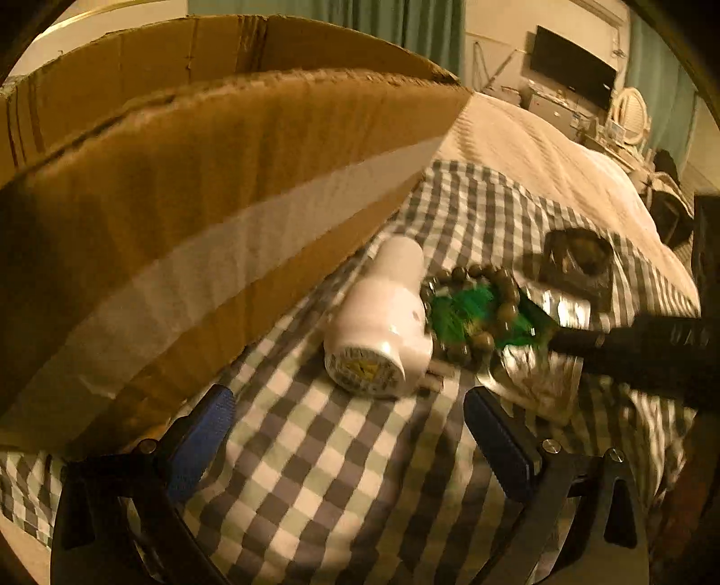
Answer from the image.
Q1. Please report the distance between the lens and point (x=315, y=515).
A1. 79 mm.

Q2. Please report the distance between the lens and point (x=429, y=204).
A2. 239 mm.

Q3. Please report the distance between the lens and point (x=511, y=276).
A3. 144 mm.

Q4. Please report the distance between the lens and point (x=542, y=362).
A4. 138 mm.

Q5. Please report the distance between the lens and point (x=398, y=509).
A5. 89 mm.

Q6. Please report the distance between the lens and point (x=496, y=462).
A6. 75 mm.

